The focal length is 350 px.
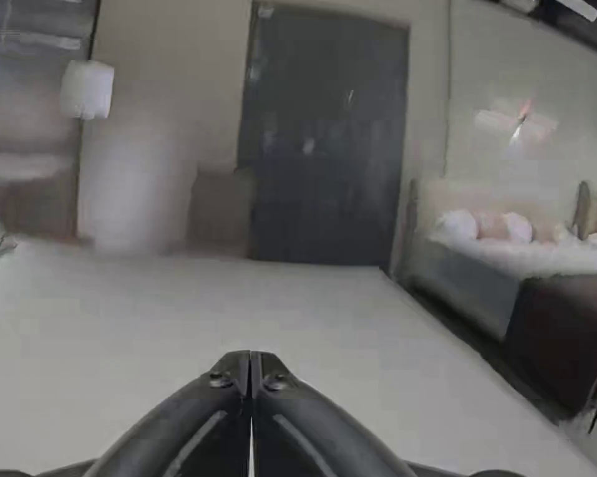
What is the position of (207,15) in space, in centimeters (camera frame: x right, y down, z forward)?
(-74.2, -188.8, 253.4)

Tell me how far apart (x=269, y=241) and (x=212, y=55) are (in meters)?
1.663

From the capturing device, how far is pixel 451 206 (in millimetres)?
2928

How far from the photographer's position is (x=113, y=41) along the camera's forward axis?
2.451 metres

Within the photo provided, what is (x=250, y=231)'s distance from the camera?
201.1 cm

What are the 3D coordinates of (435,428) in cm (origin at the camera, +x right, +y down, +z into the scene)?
(23.6, 32.1, 52.5)

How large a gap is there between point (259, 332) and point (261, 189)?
2.202 metres

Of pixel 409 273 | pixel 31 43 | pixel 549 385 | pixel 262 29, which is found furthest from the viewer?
pixel 409 273

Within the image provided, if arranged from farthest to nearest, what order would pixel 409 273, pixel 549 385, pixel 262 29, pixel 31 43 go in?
pixel 409 273 > pixel 262 29 > pixel 31 43 > pixel 549 385

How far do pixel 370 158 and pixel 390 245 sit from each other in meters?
0.809

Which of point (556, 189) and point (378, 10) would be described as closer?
point (378, 10)

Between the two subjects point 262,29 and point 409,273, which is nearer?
point 262,29

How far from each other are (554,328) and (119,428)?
1.725 meters

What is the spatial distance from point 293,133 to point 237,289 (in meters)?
2.059

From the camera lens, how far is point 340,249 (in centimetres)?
313.8

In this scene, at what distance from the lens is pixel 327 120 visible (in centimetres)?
288.5

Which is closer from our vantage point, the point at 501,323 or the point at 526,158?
the point at 501,323

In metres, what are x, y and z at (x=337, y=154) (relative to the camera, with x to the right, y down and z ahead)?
(0.337, -0.705, 2.958)

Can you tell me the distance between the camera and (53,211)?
223.8 cm

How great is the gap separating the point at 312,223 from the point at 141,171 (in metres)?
1.521

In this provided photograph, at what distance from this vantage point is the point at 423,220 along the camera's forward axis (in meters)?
2.908

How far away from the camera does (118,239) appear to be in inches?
109.32

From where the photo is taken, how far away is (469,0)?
2.783 m
